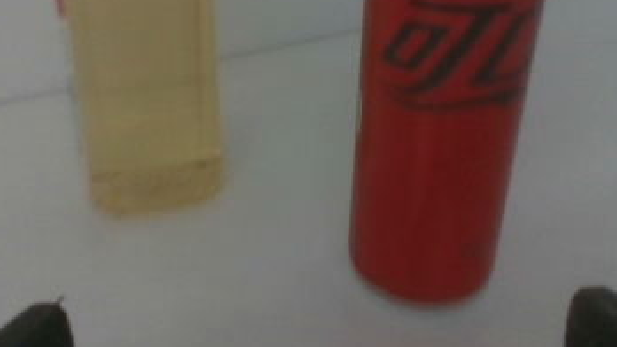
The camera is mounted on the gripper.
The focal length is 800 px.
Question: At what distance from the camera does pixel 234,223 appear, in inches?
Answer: 14.0 inches or so.

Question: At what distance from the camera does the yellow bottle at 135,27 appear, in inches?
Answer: 11.8 inches or so.

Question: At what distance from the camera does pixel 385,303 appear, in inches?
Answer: 12.5 inches or so.

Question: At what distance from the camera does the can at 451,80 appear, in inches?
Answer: 9.8 inches or so.

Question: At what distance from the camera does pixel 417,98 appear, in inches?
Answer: 10.1 inches or so.

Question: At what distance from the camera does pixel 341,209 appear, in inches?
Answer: 14.5 inches or so.

